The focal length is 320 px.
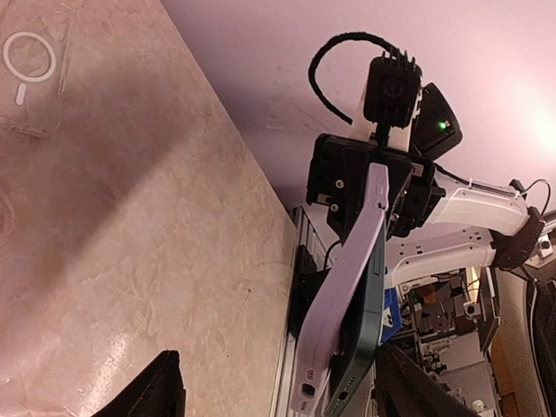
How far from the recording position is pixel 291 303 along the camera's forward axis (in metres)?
0.501

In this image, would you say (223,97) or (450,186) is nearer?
(450,186)

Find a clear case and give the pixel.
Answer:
(23, 69)

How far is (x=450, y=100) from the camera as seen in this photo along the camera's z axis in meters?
0.527

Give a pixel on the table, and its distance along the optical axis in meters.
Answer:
[122,262], 0.237 meters

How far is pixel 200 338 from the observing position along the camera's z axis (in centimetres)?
29.0

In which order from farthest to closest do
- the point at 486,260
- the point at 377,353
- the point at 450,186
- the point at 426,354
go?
1. the point at 426,354
2. the point at 486,260
3. the point at 450,186
4. the point at 377,353

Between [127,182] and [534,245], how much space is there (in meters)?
0.573

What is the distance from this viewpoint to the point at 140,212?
275 millimetres

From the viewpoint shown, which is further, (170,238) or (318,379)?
(170,238)

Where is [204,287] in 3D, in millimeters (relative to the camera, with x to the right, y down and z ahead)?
(-78, 84, 324)

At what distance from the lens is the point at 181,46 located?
44.3cm

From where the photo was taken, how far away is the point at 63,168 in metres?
0.207

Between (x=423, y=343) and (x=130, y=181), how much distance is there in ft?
11.942

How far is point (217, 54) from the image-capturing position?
53.4cm

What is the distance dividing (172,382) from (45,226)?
167mm

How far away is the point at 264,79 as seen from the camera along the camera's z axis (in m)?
0.558

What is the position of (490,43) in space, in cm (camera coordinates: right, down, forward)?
(39.8, -30.7, 44.2)

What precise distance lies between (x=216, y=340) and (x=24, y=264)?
0.686 ft
